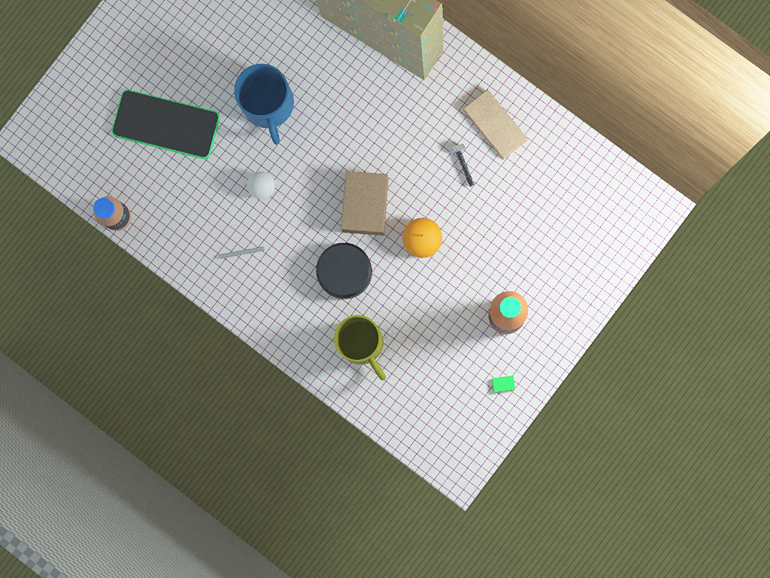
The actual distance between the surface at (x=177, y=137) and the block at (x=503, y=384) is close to 2.1 feet.
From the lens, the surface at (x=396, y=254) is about 8.5 feet away.
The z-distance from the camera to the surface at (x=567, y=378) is 11.3 feet.
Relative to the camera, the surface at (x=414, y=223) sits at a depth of 8.3 feet.
